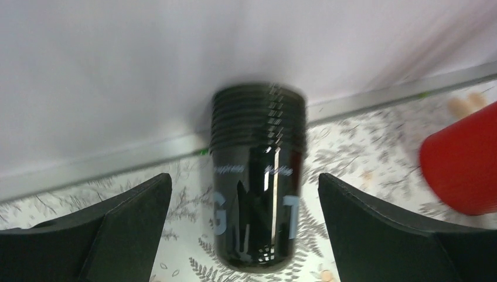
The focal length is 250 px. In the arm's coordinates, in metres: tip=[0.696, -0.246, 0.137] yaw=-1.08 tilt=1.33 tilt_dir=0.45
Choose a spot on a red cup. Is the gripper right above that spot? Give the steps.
Red cup: pixel (458, 152)
Where the gripper would land: (237, 193)
Gap right in the image ≈ 0.232 m
Gap up in the image ≈ 0.057 m
Image right, in the arm's axes = (cos(yaw), sin(yaw)) = (cos(-1.08), sin(-1.08)) = (0.471, -0.882)
Image up, in the arm's axes = (-sin(yaw), cos(yaw)) = (0.882, 0.471)
Move = gap right × image right + gap up × image up = 0.232 × (0.471, -0.882) + 0.057 × (0.882, 0.471) = (0.160, -0.178) m
Goal = tip + move = (0.696, -0.246) + (0.160, -0.178) = (0.856, -0.424) m
Length of the move = √(0.160² + (-0.178)²) = 0.239 m
Lined up (within 0.02 m)? 0.239 ≥ 0.02, so no
